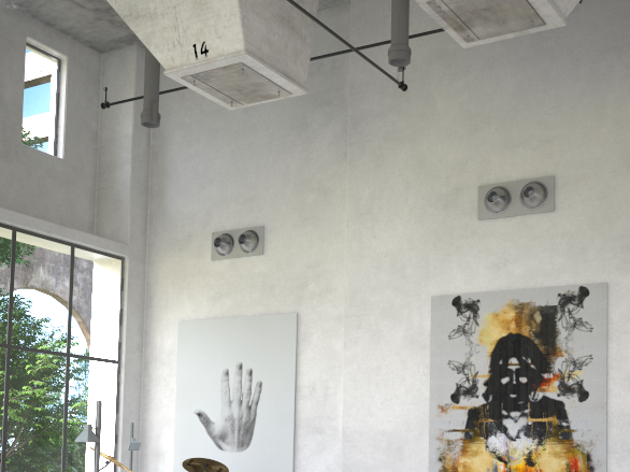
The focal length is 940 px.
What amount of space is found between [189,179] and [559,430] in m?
7.71

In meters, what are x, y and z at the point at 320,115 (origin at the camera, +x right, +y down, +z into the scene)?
(0.09, -1.81, 14.96)

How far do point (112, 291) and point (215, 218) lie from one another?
2269cm

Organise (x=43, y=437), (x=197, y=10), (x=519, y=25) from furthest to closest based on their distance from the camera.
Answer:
(x=43, y=437) → (x=197, y=10) → (x=519, y=25)

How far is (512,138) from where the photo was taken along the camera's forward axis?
1266 centimetres

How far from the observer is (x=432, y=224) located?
13003mm

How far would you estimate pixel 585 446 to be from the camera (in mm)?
11177

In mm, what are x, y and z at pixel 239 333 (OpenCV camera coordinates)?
(-1198, 1535, 14889)

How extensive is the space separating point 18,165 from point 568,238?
28.1 ft

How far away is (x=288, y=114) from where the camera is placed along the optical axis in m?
15.3

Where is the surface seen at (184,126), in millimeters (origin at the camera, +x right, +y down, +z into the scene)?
(-2192, -1802, 16445)

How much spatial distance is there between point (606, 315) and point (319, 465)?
4768 mm

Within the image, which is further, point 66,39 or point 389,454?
point 66,39

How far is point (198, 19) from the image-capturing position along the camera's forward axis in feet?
34.6

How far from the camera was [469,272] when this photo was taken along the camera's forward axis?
41.2ft

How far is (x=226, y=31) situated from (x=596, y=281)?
5.26m

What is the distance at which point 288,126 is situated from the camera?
15.3 metres

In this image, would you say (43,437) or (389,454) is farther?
(43,437)

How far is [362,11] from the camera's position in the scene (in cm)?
1438

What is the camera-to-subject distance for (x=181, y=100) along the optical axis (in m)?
16.6

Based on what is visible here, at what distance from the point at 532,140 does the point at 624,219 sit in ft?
5.41

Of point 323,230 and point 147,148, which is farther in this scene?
point 147,148

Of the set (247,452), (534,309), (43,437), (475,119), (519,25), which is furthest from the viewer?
(43,437)
